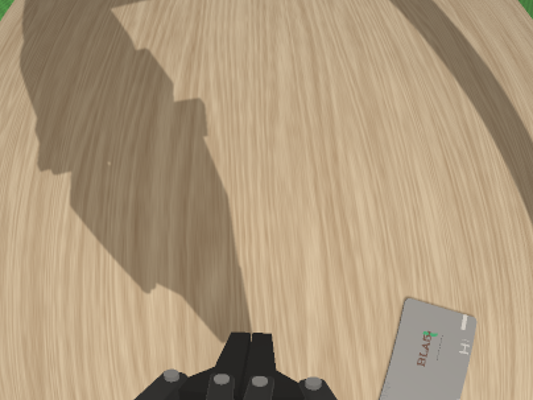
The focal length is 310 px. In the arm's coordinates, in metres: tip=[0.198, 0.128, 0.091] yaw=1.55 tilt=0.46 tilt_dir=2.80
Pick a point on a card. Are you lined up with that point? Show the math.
Card: pixel (422, 383)
Going straight down, the gripper lands at: (249, 350)
Error right in the image ≈ 0.089 m
Error up in the image ≈ -0.022 m
Image right, in the arm's axes = (cos(yaw), sin(yaw)) = (cos(1.55), sin(1.55)) = (0.021, 1.000)
Image up, in the arm's axes = (-sin(yaw), cos(yaw)) = (-1.000, 0.021)
Move = error right × image right + error up × image up = 0.089 × (0.021, 1.000) + (-0.022) × (-1.000, 0.021) = (0.024, 0.089) m
Target = tip + move = (0.198, 0.128) + (0.024, 0.089) = (0.222, 0.217) m
Length of the move = √(0.024² + 0.089²) = 0.092 m
Lined up (within 0.02 m)? 0.092 ≥ 0.02, so no
